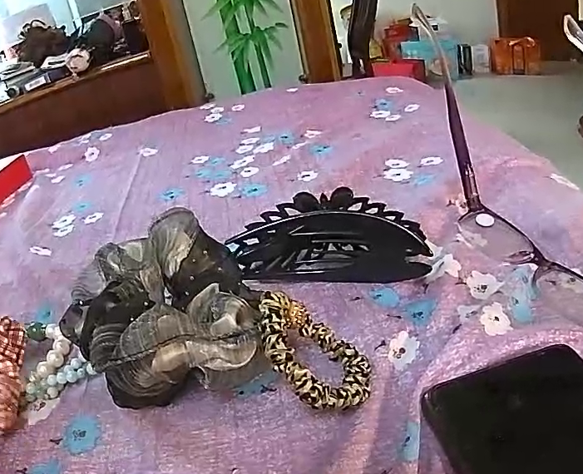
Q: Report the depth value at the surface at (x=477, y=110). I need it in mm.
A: 3037mm
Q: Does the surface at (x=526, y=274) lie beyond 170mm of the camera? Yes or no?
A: yes
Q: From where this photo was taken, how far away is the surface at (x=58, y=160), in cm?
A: 63.1cm
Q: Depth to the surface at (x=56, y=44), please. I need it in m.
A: 0.840m
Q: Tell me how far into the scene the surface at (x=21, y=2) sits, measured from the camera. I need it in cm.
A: 85.9cm
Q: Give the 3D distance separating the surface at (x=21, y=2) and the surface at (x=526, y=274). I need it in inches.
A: 40.4in
